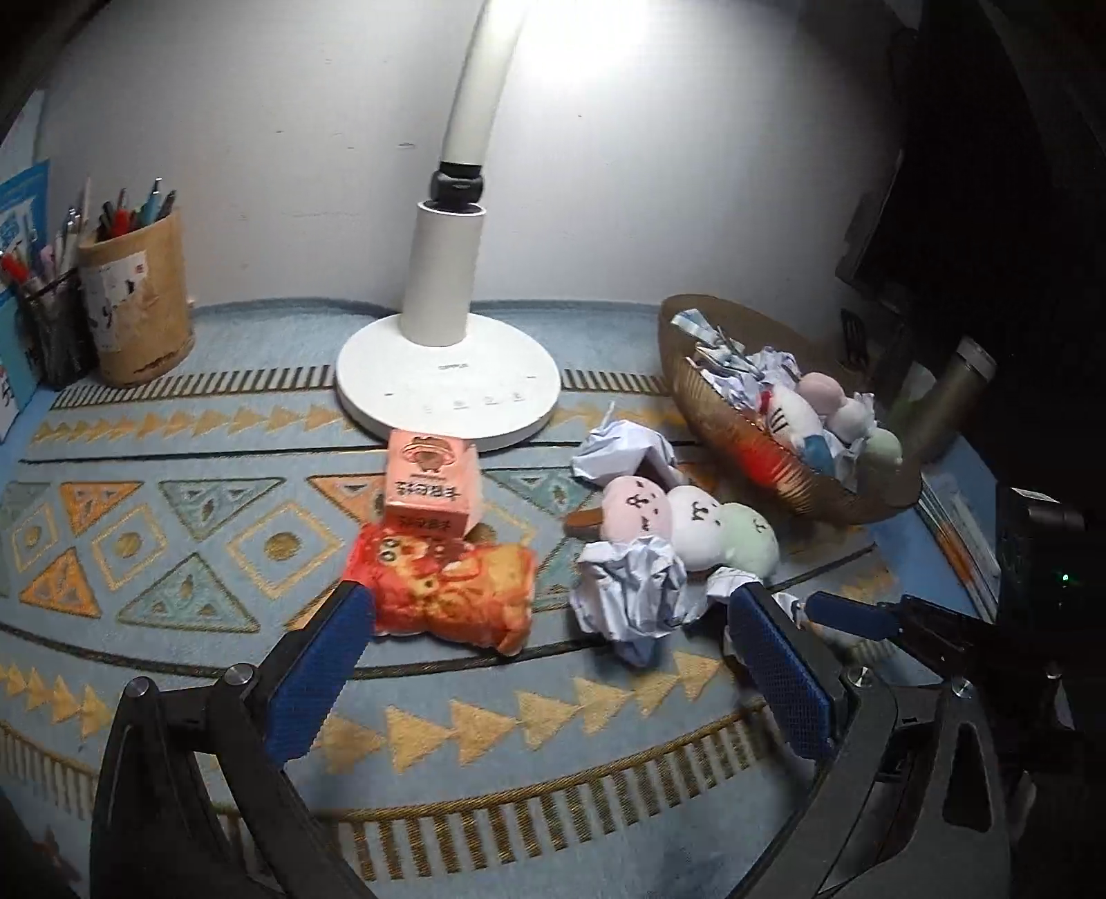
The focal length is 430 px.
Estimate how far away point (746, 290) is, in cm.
42.9
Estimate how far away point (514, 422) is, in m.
0.257
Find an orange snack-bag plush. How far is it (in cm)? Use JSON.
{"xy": [451, 588], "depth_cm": 16.5}
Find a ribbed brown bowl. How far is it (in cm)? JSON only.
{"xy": [731, 432], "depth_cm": 23.5}
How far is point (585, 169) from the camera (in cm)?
29.8
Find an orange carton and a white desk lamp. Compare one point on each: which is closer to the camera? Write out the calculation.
Orange carton: pixel (432, 482), depth ≈ 20.0 cm
White desk lamp: pixel (439, 369), depth ≈ 27.9 cm
Comparison: 20.0 < 27.9
Answer: orange carton
